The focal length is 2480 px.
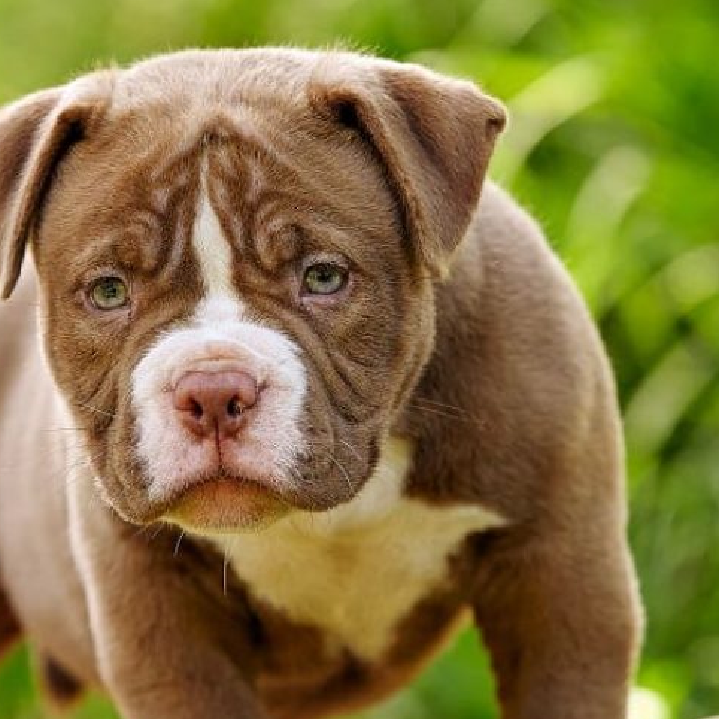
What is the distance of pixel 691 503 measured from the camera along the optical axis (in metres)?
7.41

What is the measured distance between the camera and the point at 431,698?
719cm

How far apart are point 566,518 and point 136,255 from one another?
0.90 meters

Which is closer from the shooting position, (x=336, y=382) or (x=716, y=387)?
(x=336, y=382)

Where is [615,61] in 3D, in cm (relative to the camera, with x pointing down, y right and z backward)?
(-92, 79, -769)

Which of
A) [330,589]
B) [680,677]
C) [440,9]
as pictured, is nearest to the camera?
[330,589]

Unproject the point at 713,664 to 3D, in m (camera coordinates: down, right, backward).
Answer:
(0.87, 1.01, -7.13)

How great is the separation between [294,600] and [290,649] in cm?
17

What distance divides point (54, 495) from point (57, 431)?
12.5 inches

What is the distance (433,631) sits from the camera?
14.7 ft

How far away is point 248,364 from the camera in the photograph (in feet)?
11.9

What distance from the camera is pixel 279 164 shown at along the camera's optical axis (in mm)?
3847

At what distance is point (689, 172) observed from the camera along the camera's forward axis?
302 inches

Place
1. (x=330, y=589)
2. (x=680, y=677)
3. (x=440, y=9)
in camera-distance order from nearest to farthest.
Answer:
(x=330, y=589) → (x=680, y=677) → (x=440, y=9)

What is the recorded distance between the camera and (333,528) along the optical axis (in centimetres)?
413

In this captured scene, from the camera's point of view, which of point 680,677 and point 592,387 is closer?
point 592,387

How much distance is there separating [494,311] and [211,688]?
79 cm

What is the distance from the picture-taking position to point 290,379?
366 centimetres

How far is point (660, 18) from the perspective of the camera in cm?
873

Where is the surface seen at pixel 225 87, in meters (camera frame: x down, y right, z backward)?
(-0.44, -0.22, -4.00)

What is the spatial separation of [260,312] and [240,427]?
0.22 m

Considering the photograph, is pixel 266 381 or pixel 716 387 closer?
pixel 266 381

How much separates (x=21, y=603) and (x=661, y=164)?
128 inches
